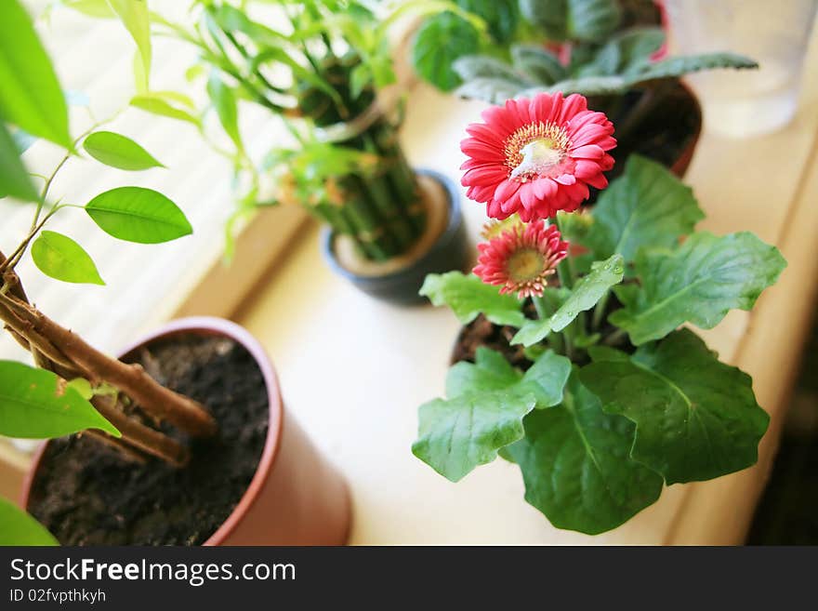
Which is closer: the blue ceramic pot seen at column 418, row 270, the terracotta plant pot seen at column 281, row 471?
the terracotta plant pot
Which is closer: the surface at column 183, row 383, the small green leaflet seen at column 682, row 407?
the small green leaflet seen at column 682, row 407
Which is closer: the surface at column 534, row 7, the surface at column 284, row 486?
the surface at column 284, row 486
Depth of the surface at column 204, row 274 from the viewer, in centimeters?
approx. 76.4 cm
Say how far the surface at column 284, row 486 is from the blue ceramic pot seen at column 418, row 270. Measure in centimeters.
approx. 20.4 cm
